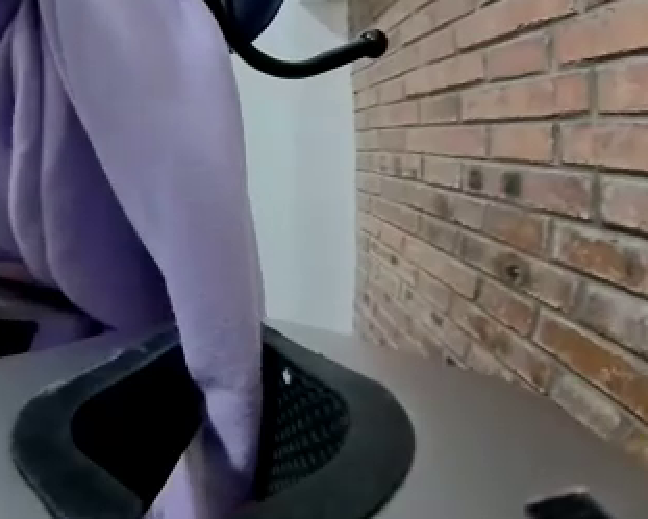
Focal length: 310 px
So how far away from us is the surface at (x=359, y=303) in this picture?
The camera is separated from the surface at (x=359, y=303) by 42.3 inches.
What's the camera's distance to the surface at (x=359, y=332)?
Measured from the camera, the surface at (x=359, y=332) is 43.1 inches away.
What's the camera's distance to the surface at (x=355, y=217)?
From the viewpoint of this photo, the surface at (x=355, y=217) is 40.6 inches away.
